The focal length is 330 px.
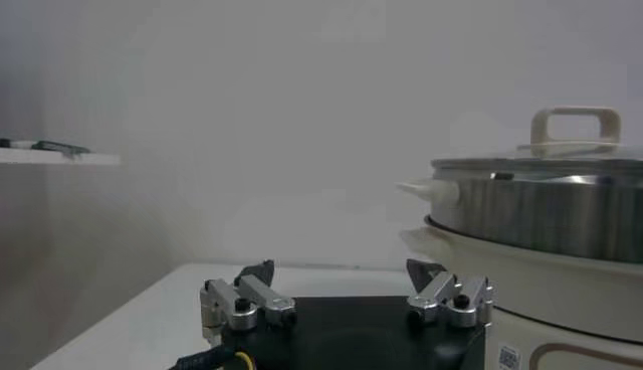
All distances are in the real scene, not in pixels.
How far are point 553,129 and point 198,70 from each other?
72.9 centimetres

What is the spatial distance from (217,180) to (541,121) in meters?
0.561

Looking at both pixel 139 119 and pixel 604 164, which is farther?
pixel 139 119

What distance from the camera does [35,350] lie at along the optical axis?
2.305 ft

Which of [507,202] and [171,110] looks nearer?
[507,202]

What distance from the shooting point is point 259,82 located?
2.175ft

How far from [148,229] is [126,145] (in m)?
0.180

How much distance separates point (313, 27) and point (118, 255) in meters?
0.621

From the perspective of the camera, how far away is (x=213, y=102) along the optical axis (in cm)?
66.6

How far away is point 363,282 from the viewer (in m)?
0.608

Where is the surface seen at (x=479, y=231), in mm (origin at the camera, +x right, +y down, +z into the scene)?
(140, 39, 297)

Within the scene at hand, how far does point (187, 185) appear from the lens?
67.9cm

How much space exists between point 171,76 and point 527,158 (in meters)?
0.652

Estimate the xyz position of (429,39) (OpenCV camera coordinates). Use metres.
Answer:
(0.209, -0.296, 0.655)

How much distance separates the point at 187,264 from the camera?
66.6cm

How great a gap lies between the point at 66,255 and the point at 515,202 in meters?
0.829

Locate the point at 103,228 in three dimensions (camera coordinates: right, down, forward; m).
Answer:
(-0.463, 0.085, 0.687)

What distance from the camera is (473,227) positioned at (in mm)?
303

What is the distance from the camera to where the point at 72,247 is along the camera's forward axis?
2.262 ft

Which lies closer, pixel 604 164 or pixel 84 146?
pixel 604 164

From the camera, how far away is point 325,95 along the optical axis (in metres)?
0.664

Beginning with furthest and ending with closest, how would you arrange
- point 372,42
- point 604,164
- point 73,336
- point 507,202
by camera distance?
point 73,336
point 372,42
point 507,202
point 604,164

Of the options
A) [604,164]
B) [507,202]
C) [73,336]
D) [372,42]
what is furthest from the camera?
[73,336]
